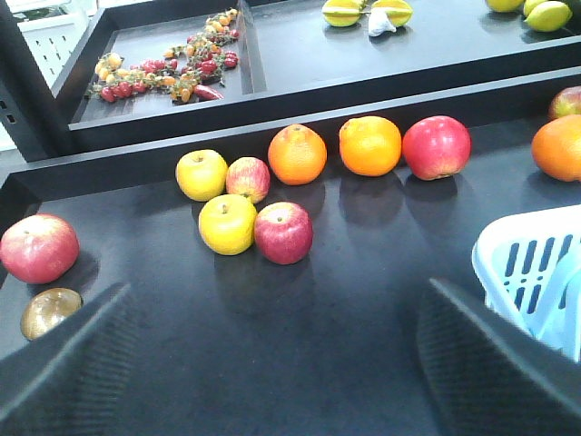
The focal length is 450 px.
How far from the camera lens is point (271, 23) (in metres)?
1.237

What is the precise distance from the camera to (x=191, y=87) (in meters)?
0.965

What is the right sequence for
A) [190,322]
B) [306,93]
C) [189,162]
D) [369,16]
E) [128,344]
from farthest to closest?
[369,16]
[306,93]
[189,162]
[190,322]
[128,344]

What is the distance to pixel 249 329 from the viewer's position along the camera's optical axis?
0.523 meters

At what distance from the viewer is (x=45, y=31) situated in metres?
1.240

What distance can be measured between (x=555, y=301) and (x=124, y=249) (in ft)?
1.768

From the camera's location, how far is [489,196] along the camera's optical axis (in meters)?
0.638

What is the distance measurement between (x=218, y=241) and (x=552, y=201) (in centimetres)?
45.1

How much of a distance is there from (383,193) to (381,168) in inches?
1.47

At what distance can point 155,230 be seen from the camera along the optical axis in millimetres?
677

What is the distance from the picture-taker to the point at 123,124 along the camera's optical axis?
803 millimetres

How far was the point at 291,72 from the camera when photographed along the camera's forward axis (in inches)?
39.54

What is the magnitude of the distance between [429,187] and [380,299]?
21.7 centimetres

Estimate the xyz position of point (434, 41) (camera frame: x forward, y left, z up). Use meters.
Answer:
(1.018, -0.344, 0.352)

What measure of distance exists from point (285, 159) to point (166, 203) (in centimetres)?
21.0

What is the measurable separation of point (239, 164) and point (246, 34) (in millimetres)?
569

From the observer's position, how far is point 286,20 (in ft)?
4.066

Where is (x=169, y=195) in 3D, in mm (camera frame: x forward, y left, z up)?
(739, 183, 4)

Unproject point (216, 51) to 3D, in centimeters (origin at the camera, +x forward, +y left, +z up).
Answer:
(109.3, 15.6, 35.5)

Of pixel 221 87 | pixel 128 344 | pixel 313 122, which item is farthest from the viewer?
pixel 221 87

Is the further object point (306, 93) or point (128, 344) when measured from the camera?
point (306, 93)

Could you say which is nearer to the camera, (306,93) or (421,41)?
(306,93)

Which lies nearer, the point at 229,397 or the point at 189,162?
the point at 229,397
